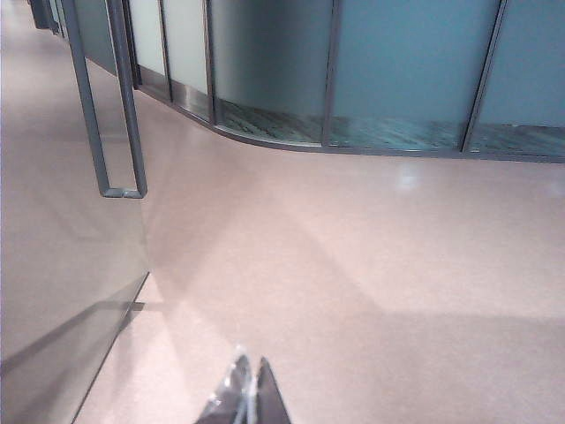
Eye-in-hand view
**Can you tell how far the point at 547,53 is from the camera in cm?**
240

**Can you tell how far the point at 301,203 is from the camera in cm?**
205

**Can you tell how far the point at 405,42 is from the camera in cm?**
241

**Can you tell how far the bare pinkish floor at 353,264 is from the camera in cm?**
159

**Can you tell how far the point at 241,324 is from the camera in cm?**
127

